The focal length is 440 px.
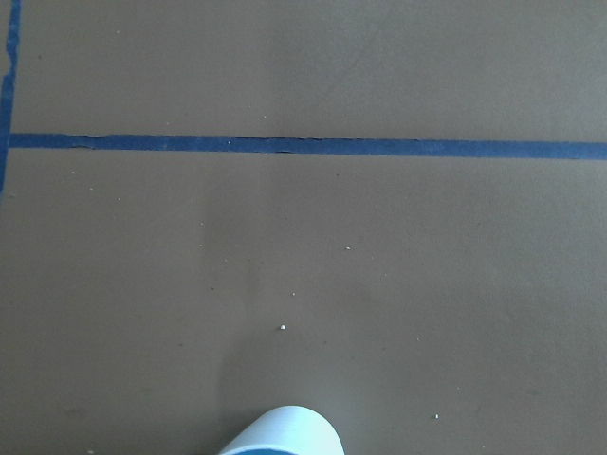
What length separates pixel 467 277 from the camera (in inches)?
10.04

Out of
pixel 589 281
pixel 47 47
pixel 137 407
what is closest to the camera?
pixel 589 281

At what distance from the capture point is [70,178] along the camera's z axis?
284 mm

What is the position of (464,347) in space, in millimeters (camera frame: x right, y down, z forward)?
(92, 70, 252)

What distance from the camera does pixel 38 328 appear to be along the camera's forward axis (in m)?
0.279

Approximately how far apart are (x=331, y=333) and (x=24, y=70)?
0.267m

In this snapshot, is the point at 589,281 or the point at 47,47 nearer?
the point at 589,281

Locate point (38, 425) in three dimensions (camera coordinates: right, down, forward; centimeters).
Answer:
(-16.7, 12.5, 27.4)

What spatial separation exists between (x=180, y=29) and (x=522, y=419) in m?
0.314

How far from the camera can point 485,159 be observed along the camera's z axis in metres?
0.259

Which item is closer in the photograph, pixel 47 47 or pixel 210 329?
pixel 210 329

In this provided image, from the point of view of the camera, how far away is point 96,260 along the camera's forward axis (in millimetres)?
278

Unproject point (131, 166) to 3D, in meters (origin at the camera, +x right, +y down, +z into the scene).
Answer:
(-0.111, -0.038, 0.281)

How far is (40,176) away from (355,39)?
0.221 metres

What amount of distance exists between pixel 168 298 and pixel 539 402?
0.224m

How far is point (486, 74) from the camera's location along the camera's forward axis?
10.34 inches

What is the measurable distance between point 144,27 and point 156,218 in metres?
0.126

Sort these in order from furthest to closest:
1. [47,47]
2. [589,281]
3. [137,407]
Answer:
[47,47] → [137,407] → [589,281]

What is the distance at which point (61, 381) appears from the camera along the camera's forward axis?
27.5 centimetres

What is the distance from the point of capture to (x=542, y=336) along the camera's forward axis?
248mm

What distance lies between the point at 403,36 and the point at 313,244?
0.456ft

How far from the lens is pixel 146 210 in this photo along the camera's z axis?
10.92 inches

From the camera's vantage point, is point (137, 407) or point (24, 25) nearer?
point (137, 407)
